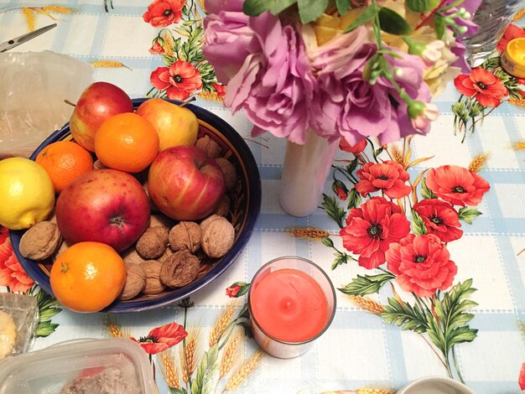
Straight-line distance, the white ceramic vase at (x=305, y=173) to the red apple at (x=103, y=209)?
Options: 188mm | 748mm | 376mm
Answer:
188mm
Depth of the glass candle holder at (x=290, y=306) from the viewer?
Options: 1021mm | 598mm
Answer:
598mm
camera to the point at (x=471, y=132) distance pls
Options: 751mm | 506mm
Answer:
751mm
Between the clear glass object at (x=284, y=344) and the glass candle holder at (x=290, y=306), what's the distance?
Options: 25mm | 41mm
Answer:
41mm
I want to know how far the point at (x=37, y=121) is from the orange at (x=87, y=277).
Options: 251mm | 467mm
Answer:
251mm
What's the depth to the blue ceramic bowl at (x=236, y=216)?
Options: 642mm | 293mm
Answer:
642mm
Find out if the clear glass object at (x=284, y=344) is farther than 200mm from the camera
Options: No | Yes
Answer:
Yes
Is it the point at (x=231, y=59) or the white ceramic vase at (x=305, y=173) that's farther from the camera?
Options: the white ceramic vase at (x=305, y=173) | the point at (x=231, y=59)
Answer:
the white ceramic vase at (x=305, y=173)
